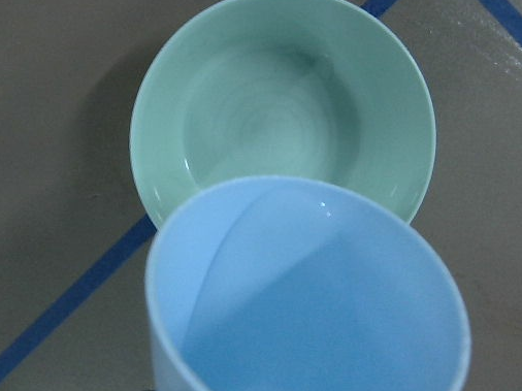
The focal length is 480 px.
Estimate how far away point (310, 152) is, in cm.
22.8
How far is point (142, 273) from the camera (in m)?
0.235
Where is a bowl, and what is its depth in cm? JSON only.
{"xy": [283, 80], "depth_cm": 22.6}
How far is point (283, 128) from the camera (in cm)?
22.8
